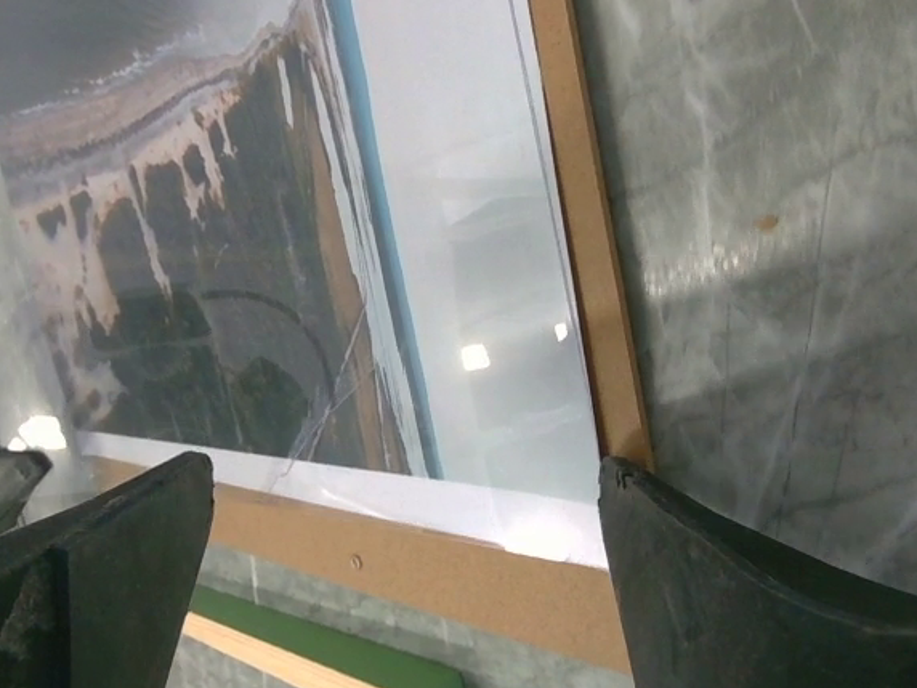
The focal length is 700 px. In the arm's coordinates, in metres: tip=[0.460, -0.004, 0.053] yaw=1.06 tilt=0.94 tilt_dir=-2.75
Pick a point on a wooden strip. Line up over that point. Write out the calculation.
Wooden strip: at (603, 311)
Spot straight below the gripper: (513, 423)
Gap right in the image ≈ 0.023 m
Gap up in the image ≈ 0.032 m
Image right, in the arm's axes = (cos(yaw), sin(yaw)) = (cos(1.06), sin(1.06)) = (0.489, 0.872)
Image up, in the arm's axes = (-sin(yaw), cos(yaw)) = (-0.872, 0.489)
Move = gap right * image right + gap up * image up = 0.023 * (0.489, 0.872) + 0.032 * (-0.872, 0.489) = (-0.017, 0.036) m
Goal = tip + move = (0.460, -0.004) + (-0.017, 0.036) = (0.443, 0.032) m
Distance to move = sqrt((-0.017)^2 + 0.036^2) = 0.040 m
Lined up to begin with (within 0.02 m)? 0.040 >= 0.02, so no
